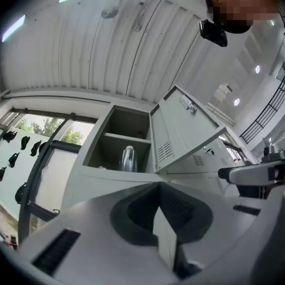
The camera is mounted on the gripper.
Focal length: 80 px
Query: distance camera the bottle @ [128, 159]
(A) 343.9 cm
(B) 37.3 cm
(C) 164.0 cm
(D) 78.2 cm
Result: B
Query: distance camera the spot at pixel [85, 166]
(A) 14.5 cm
(B) 39.9 cm
(C) 8.8 cm
(D) 24.1 cm
Result: D
Query: distance camera the open door @ [182, 131]
(A) 52.9 cm
(B) 25.8 cm
Result: B
Query: distance camera the spot at pixel [117, 86]
(A) 375.5 cm
(B) 187.6 cm
(C) 265.4 cm
(D) 132.6 cm
Result: D
Query: distance camera the spot at pixel [216, 82]
(A) 156.2 cm
(B) 91.8 cm
Result: B
Query: distance camera the spot at pixel [145, 84]
(A) 195.2 cm
(B) 129.6 cm
(C) 294.0 cm
(D) 86.0 cm
Result: B
Query: what depth is the spot at pixel [135, 67] at
(A) 168.9 cm
(B) 262.5 cm
(C) 108.7 cm
(D) 408.0 cm
Result: C
